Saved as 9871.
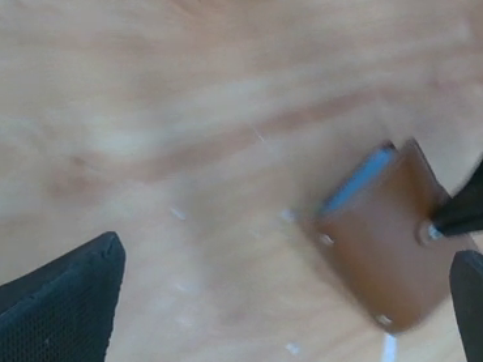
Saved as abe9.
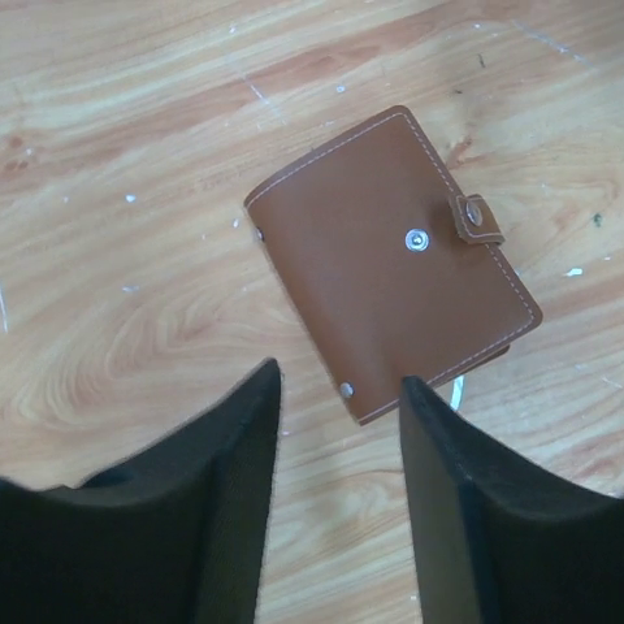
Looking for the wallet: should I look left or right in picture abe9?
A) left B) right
B
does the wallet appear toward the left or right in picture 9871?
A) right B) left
A
